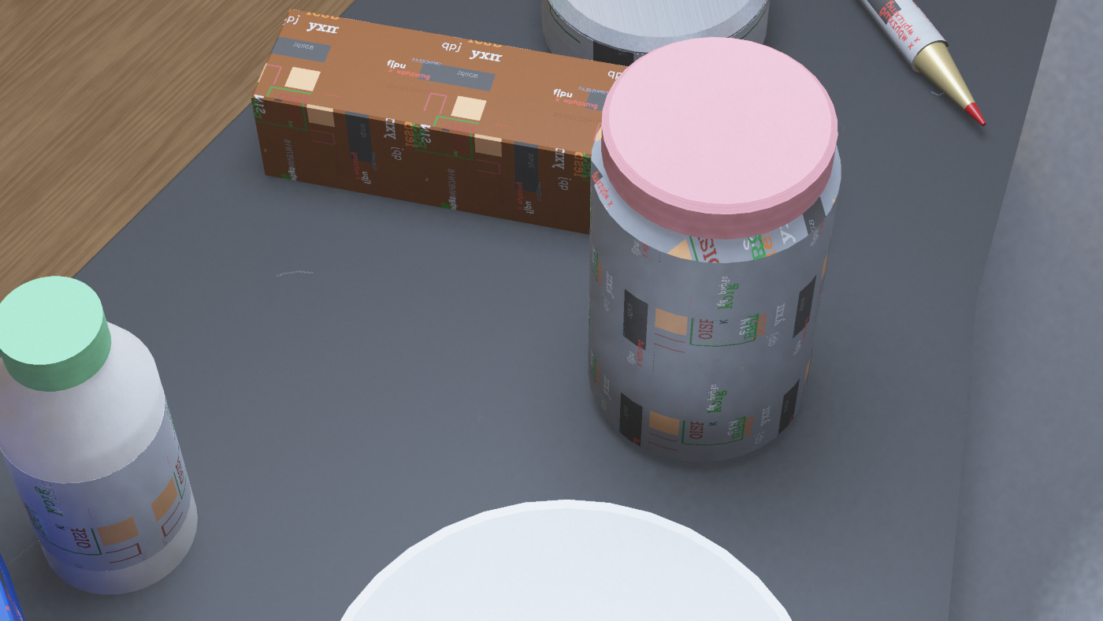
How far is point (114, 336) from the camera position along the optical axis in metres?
0.577

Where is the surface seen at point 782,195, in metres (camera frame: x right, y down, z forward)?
(0.063, -0.031, 0.560)

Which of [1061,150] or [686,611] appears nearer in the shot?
[1061,150]

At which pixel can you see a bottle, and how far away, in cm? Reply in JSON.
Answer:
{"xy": [90, 440], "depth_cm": 57.1}

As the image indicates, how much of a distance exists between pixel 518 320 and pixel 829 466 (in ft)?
0.383

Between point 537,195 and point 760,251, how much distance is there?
0.150m

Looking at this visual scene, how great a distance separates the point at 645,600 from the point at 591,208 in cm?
12.1

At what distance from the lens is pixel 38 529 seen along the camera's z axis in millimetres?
616

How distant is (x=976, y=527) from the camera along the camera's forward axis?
58.5 cm

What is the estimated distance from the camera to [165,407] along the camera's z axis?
59.8 centimetres

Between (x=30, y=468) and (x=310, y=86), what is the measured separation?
0.608ft

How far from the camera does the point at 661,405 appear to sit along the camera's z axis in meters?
0.634

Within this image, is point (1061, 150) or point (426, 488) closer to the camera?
point (1061, 150)

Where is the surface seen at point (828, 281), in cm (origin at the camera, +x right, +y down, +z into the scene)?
(9.6, -1.0, 70.5)

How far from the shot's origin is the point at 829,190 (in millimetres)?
583

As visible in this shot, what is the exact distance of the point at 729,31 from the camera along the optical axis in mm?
731

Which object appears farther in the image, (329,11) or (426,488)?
(329,11)

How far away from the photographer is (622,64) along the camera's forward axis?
734 mm
